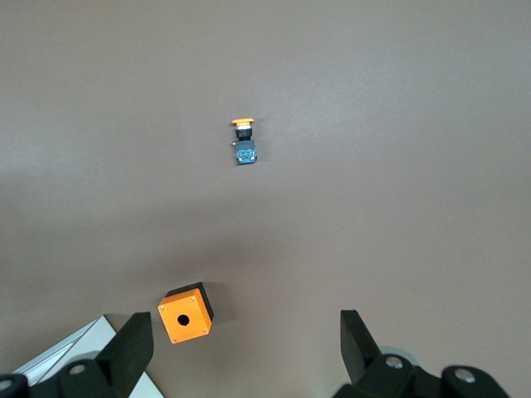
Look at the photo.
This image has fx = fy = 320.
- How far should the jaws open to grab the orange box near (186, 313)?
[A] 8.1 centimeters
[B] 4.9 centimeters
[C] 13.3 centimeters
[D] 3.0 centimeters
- [A]
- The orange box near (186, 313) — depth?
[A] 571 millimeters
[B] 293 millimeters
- [A]
